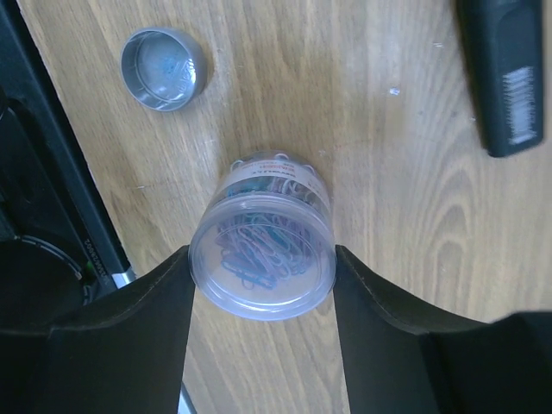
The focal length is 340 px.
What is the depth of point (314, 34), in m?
0.141
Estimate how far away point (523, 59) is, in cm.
13.0
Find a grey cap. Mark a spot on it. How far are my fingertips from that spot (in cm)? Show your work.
Where the fingertips would meet: at (264, 253), depth ≈ 14.9 cm
Grey cap: at (164, 64), depth ≈ 14.2 cm
Ahead = object depth − fingertip depth = 14.2 − 14.9 = -0.7 cm
Right of the fingertips ≈ -4.2 cm
Down from the fingertips ≈ -8.1 cm
Distance = √(ahead² + right² + down²) = √((-0.7)² + (-4.2)² + (-8.1)²) = 9.2 cm
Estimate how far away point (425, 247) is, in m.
0.193
